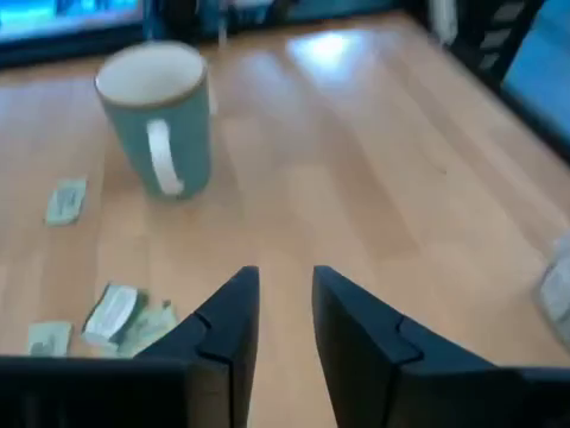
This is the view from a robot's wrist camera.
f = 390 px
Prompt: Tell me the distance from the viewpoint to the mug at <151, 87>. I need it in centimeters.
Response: 31 cm

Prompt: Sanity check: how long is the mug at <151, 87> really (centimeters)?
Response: 14 cm

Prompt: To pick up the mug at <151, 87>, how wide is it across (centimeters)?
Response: 8 cm

